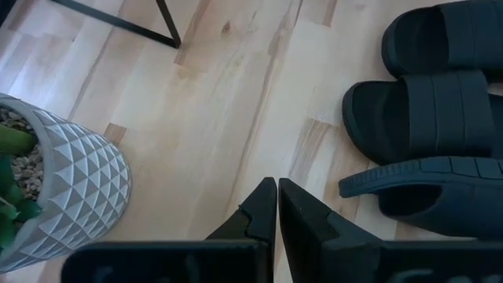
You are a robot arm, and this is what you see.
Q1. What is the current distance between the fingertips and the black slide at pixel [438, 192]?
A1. 6.6in

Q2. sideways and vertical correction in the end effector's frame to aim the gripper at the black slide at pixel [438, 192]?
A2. right 5.4in, down 2.0in

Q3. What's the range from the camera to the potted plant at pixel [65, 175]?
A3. 6.9in

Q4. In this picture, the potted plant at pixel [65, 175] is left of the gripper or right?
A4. left

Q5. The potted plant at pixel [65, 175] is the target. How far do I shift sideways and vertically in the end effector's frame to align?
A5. left 5.6in, down 1.0in

